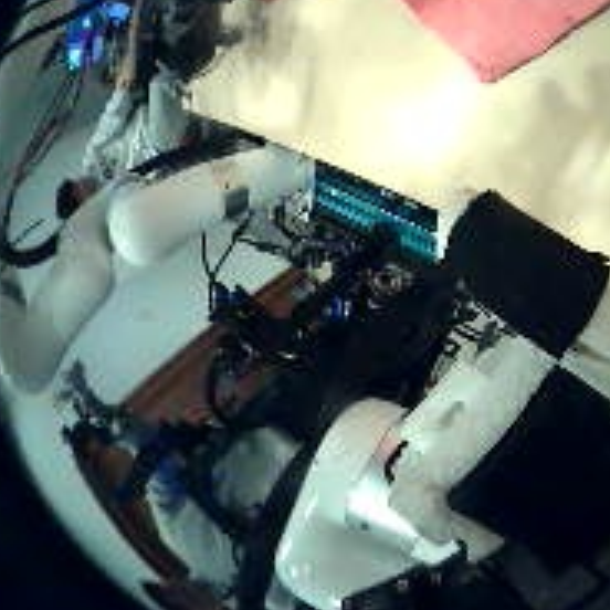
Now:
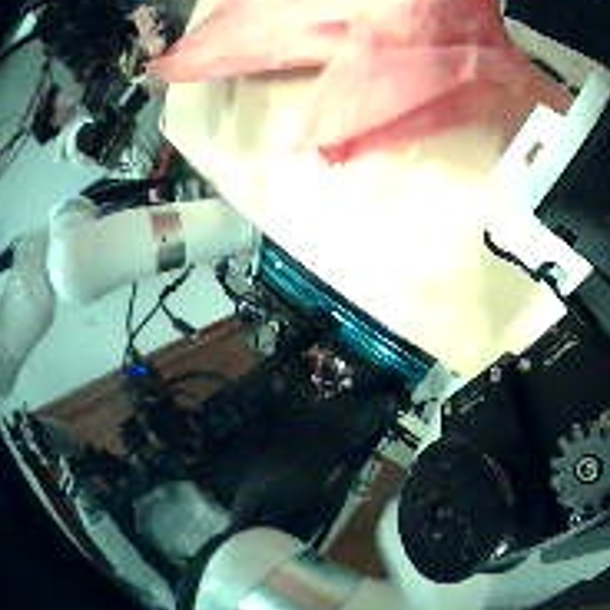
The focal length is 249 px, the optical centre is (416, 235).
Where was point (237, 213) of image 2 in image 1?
[290, 152]
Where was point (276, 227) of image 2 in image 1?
[332, 149]
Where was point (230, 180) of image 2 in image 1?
[277, 125]
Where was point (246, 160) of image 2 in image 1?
[292, 102]
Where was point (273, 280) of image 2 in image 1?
[329, 209]
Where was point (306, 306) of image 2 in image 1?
[363, 226]
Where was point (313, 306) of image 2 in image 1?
[369, 225]
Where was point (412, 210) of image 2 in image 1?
[457, 106]
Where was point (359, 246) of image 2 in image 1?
[414, 147]
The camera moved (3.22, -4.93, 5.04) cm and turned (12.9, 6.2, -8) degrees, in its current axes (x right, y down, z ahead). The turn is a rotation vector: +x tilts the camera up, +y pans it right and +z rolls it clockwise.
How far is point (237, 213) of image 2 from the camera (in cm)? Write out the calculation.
Match in image 1: (290, 152)
Lens distortion: too large to triangulate
Estimated depth ≈ 33.6 cm
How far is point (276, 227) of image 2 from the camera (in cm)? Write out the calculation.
Match in image 1: (332, 149)
Lens distortion: too large to triangulate
Estimated depth ≈ 28.3 cm
